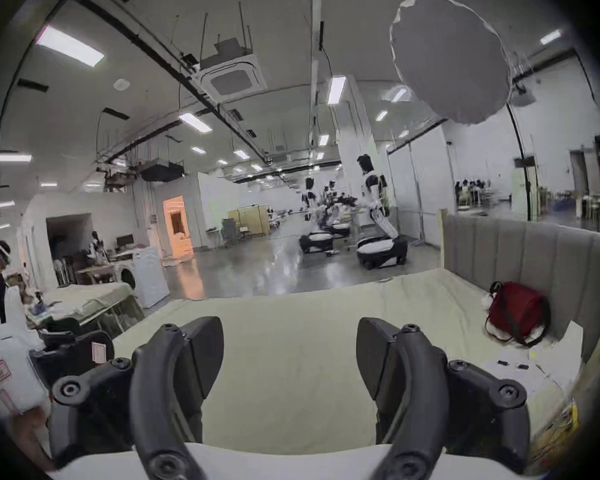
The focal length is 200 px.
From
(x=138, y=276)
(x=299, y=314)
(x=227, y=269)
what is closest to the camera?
(x=299, y=314)

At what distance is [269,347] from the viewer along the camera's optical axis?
2.329 ft

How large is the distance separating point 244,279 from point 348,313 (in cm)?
264.4

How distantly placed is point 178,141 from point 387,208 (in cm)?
903.3

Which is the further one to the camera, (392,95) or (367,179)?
(392,95)

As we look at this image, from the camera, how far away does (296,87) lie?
5.28 metres

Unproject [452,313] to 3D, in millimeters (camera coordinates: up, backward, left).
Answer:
(-308, -632, -640)

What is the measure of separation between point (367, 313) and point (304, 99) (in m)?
7.59

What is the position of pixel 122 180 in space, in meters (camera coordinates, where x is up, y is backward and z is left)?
(2.252, -5.332, 6.831)

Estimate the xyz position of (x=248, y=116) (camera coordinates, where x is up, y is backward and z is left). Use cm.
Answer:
(488.9, -667.2, 200.6)

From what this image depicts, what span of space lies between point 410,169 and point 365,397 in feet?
11.95

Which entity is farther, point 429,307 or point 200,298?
point 200,298

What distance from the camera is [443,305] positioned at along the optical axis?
0.71 meters

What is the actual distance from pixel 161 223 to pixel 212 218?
7.615ft

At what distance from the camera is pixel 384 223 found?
8.357ft

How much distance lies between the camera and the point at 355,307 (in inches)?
36.16

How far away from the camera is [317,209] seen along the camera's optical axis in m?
3.88

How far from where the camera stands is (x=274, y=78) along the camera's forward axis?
4.64 metres

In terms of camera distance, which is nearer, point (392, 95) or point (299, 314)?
point (299, 314)

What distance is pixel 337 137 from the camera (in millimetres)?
5714

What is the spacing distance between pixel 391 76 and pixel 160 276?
8.52 metres

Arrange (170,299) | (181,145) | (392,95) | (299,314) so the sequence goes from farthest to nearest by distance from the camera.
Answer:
(181,145) > (392,95) > (170,299) > (299,314)

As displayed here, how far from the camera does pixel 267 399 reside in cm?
44.8
